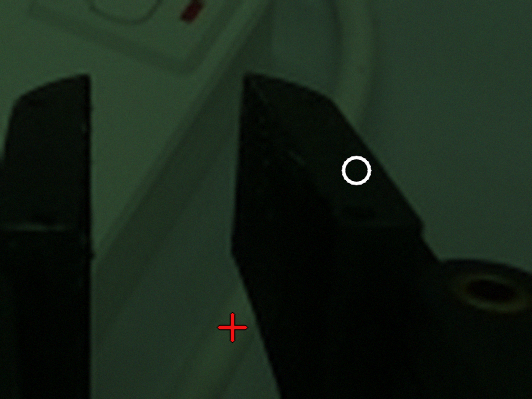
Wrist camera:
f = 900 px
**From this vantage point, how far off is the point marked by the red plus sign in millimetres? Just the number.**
145

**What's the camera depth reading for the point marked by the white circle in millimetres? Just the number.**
86

